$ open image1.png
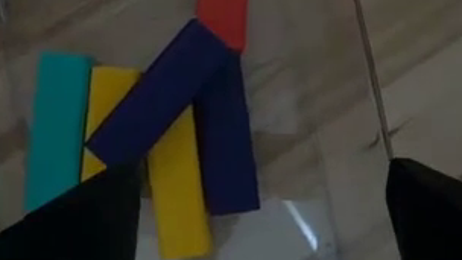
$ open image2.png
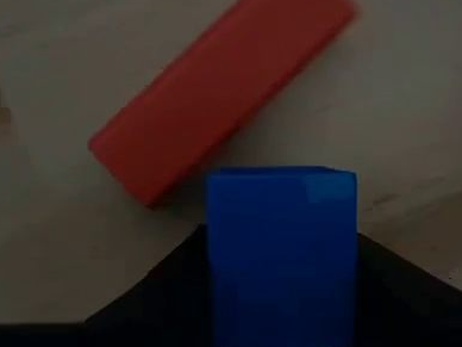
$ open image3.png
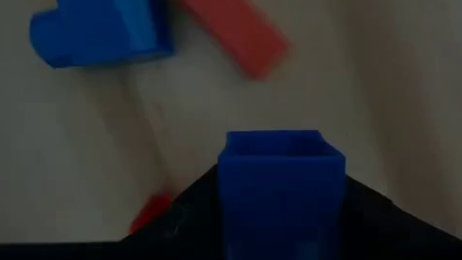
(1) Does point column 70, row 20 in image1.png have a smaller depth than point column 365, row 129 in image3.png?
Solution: No
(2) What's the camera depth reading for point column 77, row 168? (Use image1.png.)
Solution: 0.233 m
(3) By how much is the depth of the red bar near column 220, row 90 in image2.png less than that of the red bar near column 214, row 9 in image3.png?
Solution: 0.046 m
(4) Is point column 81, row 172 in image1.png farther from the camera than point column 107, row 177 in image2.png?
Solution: Yes
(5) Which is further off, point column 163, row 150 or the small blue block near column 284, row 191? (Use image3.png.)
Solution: Point column 163, row 150
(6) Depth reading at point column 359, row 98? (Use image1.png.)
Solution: 0.255 m
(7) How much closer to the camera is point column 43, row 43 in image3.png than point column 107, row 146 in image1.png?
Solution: 0.082 m
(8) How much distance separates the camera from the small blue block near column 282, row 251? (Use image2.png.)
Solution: 0.079 m
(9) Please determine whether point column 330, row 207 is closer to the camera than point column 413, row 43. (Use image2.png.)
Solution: Yes
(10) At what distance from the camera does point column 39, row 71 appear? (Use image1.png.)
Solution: 0.233 m
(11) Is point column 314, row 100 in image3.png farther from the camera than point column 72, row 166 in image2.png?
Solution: Yes
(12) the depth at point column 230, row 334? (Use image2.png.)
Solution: 0.080 m
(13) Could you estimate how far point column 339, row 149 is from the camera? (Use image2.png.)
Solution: 0.117 m
